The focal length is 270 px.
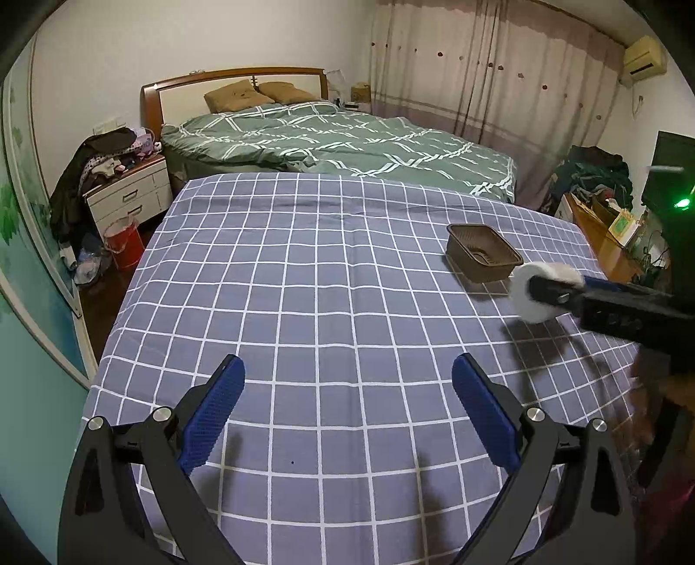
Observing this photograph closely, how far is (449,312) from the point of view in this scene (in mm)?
202

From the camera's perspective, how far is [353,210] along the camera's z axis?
0.962 feet

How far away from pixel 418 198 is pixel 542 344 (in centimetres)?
22.1

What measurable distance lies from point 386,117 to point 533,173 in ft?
5.896

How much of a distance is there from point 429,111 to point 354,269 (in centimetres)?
306.9

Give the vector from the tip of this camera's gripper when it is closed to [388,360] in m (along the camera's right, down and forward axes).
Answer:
(0.028, 0.013, 0.036)

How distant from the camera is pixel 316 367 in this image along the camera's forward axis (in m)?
0.159

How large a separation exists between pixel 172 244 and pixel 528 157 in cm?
301.9

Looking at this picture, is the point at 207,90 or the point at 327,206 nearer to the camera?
the point at 327,206

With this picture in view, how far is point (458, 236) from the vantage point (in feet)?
0.852

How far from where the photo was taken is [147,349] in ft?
0.487

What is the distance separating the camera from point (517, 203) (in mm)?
2343

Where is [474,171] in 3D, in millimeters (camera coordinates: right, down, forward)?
(613, -544, 1089)

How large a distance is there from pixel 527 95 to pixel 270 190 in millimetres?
2973

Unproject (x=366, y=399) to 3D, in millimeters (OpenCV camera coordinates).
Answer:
(12, 66, 146)

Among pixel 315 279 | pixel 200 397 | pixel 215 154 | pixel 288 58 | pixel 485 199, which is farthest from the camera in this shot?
pixel 288 58

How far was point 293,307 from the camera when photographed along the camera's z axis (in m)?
0.192

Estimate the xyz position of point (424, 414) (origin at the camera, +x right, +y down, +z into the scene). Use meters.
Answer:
(0.046, 0.076, 0.140)

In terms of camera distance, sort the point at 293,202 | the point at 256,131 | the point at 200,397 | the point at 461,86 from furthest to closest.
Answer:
the point at 461,86 > the point at 256,131 > the point at 293,202 > the point at 200,397

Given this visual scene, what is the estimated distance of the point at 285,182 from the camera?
305 mm

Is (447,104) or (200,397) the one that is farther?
(447,104)

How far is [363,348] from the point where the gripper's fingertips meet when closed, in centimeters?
4.4

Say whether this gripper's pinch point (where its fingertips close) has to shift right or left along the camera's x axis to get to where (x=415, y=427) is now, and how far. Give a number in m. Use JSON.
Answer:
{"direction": "right", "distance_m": 0.040}

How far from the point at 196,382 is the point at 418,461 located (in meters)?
0.138

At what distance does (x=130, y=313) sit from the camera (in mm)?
170

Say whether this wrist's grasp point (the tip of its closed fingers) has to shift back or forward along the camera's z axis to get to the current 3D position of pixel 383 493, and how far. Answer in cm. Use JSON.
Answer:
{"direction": "back", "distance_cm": 2.6}

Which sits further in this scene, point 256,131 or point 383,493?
point 256,131
